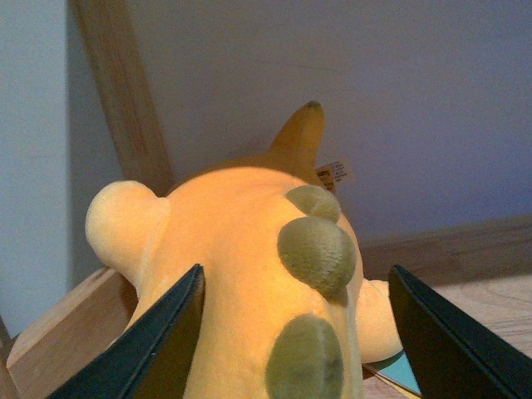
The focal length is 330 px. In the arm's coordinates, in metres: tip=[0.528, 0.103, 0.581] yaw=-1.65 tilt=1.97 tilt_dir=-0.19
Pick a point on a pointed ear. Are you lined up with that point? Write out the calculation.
Pointed ear: pixel (301, 134)
Where the gripper would land, going straight down: (291, 277)
Offset right in the image ≈ 0.040 m
Offset up in the image ≈ 0.208 m
Image right, in the arm's axes = (cos(yaw), sin(yaw)) = (cos(-1.65), sin(-1.65)) = (-0.079, -0.997)
Image up, in the arm's axes = (-sin(yaw), cos(yaw)) = (0.997, -0.079)
Move = offset right * image right + offset up * image up = 0.040 * (-0.079, -0.997) + 0.208 * (0.997, -0.079) = (0.204, -0.056) m
Goal = tip + move = (0.528, 0.103) + (0.204, -0.056) = (0.732, 0.047) m
Distance to move = sqrt(0.204^2 + (-0.056)^2) = 0.212 m
Lined up (within 0.02 m)? 0.212 >= 0.02, so no
